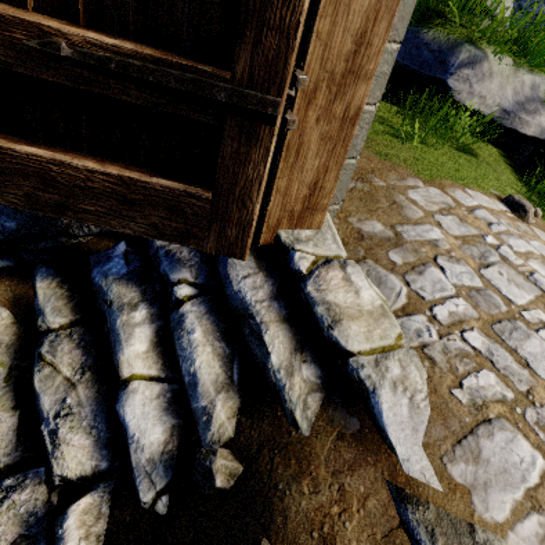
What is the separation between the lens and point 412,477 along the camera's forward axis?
1788 mm

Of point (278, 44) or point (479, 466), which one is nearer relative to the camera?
point (278, 44)

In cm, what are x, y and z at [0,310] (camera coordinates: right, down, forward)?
(-147, 19, 264)

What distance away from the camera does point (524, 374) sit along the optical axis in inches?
86.9

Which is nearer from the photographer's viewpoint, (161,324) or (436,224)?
(161,324)

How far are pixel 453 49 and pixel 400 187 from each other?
2387 mm

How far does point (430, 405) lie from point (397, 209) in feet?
5.15

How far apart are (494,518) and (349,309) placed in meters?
1.05

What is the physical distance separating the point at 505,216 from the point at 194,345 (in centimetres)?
297

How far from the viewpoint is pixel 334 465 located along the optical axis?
1.82 meters

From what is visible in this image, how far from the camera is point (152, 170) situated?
2105 millimetres

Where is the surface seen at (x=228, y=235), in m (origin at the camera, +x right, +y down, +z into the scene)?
(-0.21, -0.19, 2.22)

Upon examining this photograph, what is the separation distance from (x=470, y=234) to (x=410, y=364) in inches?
57.3

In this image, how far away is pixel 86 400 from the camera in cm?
232

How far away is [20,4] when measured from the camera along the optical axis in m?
1.69

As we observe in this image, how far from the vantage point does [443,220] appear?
3206mm

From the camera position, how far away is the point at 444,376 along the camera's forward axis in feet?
7.09

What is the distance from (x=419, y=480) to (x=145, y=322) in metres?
1.54

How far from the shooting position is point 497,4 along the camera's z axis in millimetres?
4767

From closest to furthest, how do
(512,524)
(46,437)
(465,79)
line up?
(512,524), (46,437), (465,79)

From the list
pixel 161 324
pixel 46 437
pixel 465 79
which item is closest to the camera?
pixel 46 437

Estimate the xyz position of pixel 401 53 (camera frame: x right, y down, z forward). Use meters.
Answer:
(1.54, -2.61, 4.87)

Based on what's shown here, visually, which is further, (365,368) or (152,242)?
(152,242)
